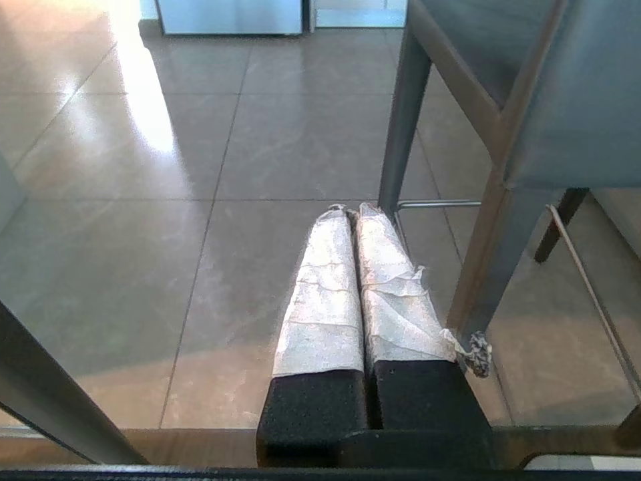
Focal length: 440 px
Give the depth of the stool leg seen at (x=400, y=126) relative to the camera. roughly 72 centimeters
Please tell me the depth of the spot at (x=135, y=29) as seen from the camera. roughly 197 centimeters
Determine whether the spot at (x=423, y=180) is located at a distance greater than 200 centimeters from the camera. True or false? false
Checking: how far is the spot at (x=276, y=252) from my camera right now? roughly 100 centimeters
So how far away from us is the spot at (x=79, y=119) in this picture? roughly 140 centimeters
